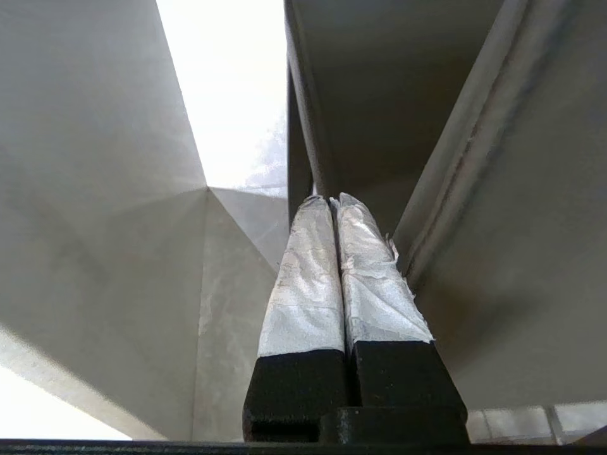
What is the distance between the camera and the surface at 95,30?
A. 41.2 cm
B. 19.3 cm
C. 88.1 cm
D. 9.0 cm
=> A
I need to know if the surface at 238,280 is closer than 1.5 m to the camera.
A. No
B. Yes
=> B
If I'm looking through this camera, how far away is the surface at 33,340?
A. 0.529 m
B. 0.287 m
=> B
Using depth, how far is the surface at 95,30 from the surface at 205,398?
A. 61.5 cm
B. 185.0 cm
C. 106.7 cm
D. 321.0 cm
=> A
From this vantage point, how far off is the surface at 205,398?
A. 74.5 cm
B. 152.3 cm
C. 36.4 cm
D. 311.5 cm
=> A
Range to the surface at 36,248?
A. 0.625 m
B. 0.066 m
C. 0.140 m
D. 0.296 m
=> D
